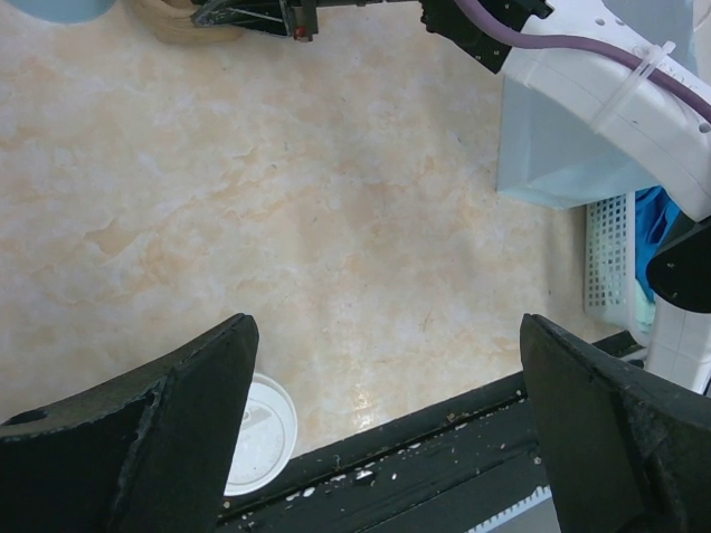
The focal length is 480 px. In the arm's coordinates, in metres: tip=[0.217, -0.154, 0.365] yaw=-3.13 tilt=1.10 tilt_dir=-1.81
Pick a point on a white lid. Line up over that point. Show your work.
White lid: at (268, 424)
Spot straight below the gripper: (223, 342)
Offset right in the picture: about 0.020 m
Offset up in the picture: about -0.061 m
Picture right, in the arm's axes = (cos(yaw), sin(yaw)) = (cos(-3.13), sin(-3.13)) = (-1.000, -0.012)
Picture up, in the arm's axes = (-sin(yaw), cos(yaw)) = (0.012, -1.000)
Move = offset right * picture right + offset up * picture up = 0.020 * (-1.000, -0.012) + (-0.061) * (0.012, -1.000) = (-0.021, 0.061) m
Goal = tip + move = (0.217, -0.154) + (-0.021, 0.061) = (0.196, -0.093) m
Distance to move = sqrt((-0.021)^2 + 0.061^2) = 0.065 m
Lined up before moving (within 0.02 m)? 0.065 >= 0.02, so no
